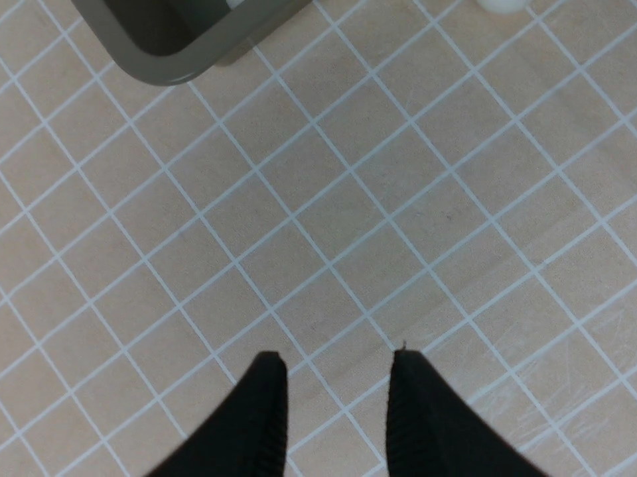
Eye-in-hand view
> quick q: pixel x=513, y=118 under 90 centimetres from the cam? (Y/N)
Y
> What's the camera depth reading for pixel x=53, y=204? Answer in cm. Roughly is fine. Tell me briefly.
Depth: 41 centimetres.
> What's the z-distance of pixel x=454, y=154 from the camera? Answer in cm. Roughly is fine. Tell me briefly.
Roughly 37 centimetres from the viewpoint.
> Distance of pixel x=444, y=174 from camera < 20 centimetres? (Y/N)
N
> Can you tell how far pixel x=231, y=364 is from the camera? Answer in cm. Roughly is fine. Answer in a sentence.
That's 39 centimetres.
